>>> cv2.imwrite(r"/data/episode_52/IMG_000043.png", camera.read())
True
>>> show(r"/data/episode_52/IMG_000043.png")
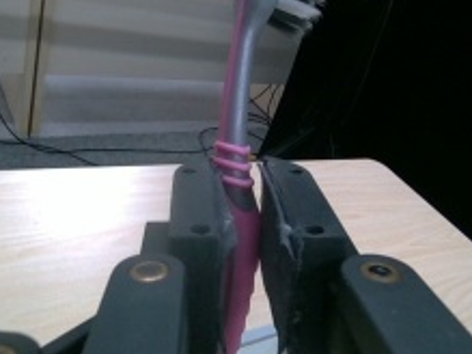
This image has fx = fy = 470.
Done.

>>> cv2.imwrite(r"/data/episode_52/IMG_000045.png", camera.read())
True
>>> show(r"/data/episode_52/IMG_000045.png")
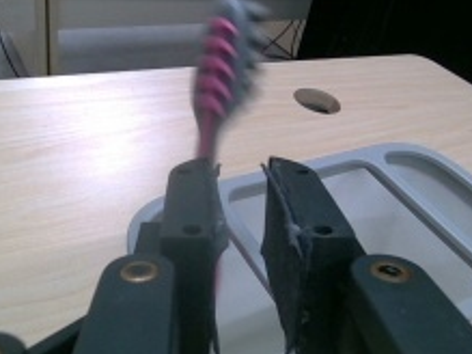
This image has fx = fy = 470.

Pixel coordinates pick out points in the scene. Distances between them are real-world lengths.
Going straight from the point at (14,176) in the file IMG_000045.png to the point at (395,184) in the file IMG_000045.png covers 239 millimeters.
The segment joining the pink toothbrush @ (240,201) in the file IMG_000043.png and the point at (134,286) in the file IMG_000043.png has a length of 38 millimeters.
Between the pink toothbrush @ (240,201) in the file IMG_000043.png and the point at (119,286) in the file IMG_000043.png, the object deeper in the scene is the pink toothbrush @ (240,201) in the file IMG_000043.png.
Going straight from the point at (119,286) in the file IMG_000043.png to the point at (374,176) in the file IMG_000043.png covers 638 millimeters.
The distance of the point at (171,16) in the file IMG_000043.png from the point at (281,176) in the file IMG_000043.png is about 1558 millimeters.
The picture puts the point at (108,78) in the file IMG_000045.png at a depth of 426 millimeters.
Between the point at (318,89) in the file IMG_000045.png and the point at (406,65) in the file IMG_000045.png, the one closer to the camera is the point at (318,89) in the file IMG_000045.png.
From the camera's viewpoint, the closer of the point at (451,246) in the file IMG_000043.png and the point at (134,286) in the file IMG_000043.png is the point at (134,286) in the file IMG_000043.png.
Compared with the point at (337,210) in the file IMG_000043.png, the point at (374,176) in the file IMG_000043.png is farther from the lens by 101 millimeters.
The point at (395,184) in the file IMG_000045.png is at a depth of 192 millimeters.
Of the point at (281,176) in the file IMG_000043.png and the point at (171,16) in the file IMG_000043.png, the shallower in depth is the point at (281,176) in the file IMG_000043.png.
